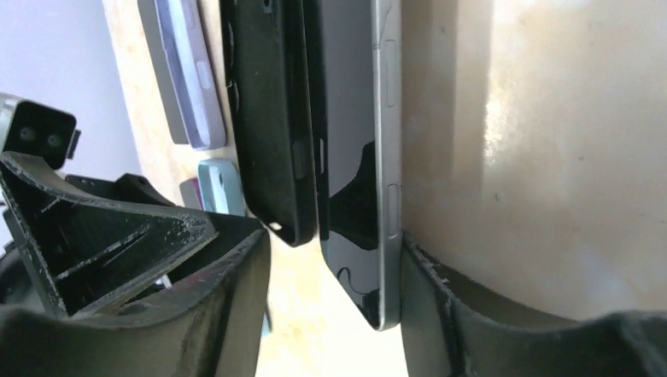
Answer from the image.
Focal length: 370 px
- 5 cm — is the spot at pixel x=496, y=21 closer than that to the camera? True or false?
- False.
- Pick the farther one: the spot at pixel x=617, y=121 or the spot at pixel x=242, y=338. Answer in a sentence.
- Between the spot at pixel x=617, y=121 and the spot at pixel x=242, y=338, the one lying at greater depth is the spot at pixel x=242, y=338.
- Distance of the spot at pixel x=298, y=314 from the lens? Answer in a sentence.
- The spot at pixel x=298, y=314 lies at roughly 25.2 cm from the camera.
- Camera-to-spot at pixel x=261, y=109 range? Answer in a sentence.
- The spot at pixel x=261, y=109 appears at a camera distance of 20.9 cm.
